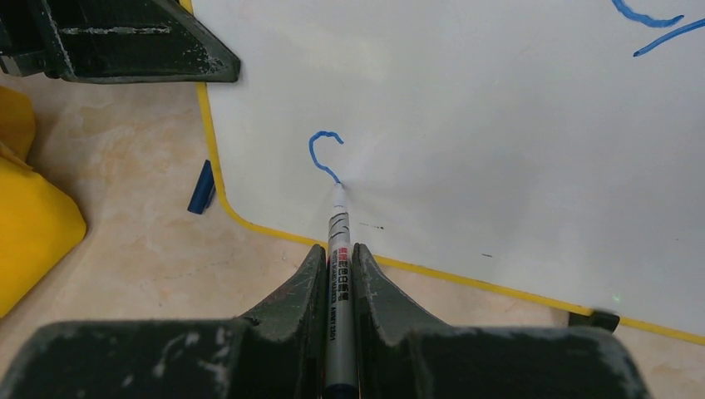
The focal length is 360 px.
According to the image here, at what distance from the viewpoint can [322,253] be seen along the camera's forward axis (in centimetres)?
12.7

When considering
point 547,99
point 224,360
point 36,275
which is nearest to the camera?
point 224,360

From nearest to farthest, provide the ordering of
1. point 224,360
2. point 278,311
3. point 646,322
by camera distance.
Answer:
point 224,360
point 278,311
point 646,322

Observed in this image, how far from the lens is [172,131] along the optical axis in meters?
0.299

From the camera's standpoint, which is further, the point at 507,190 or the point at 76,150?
the point at 76,150

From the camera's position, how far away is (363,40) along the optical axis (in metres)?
0.160

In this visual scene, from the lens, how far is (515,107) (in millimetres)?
159

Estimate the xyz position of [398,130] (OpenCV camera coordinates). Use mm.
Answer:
(23, -36, 181)

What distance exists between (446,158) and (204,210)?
192 mm

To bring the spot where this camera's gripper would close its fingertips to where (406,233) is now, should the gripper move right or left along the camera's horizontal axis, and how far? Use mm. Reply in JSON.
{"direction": "right", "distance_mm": 37}

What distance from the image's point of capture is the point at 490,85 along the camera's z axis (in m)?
0.156

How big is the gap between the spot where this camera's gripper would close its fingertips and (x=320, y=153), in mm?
73

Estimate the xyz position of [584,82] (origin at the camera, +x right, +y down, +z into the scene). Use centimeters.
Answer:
(9.5, -4.9, 14.6)

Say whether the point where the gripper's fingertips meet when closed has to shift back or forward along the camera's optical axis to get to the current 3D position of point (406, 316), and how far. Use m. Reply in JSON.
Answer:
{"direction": "back", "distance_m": 0.073}

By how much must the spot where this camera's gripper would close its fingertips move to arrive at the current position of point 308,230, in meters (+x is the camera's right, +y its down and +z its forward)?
(-0.026, -0.001, 0.093)

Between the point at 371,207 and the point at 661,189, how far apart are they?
0.141 m

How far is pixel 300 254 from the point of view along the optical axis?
0.873 ft

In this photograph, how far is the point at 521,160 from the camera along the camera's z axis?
17.3 centimetres

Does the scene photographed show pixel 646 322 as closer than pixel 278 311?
No

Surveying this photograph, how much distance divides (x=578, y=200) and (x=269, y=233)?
189 mm

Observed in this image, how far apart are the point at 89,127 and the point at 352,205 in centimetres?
25.1

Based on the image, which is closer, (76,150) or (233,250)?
(233,250)

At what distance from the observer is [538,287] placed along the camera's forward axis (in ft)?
0.706

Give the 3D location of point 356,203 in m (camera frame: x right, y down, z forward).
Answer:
(0.002, 0.001, 0.217)

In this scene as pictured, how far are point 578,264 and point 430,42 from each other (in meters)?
0.145

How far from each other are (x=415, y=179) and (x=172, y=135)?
0.706 ft

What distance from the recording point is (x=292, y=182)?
22.1 centimetres
